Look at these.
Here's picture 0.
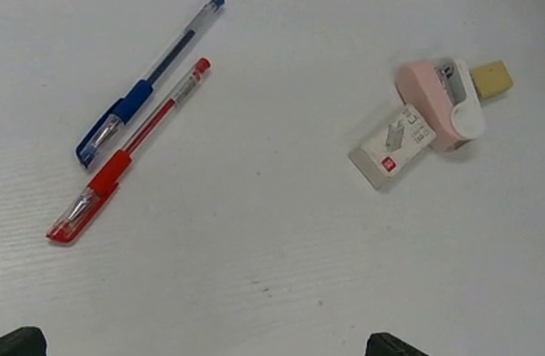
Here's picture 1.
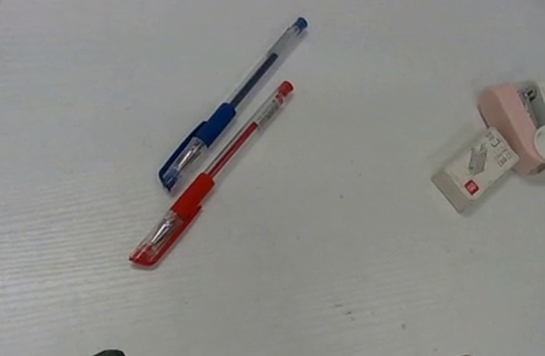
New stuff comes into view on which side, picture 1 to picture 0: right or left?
right

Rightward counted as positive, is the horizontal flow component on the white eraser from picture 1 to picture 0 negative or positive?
negative

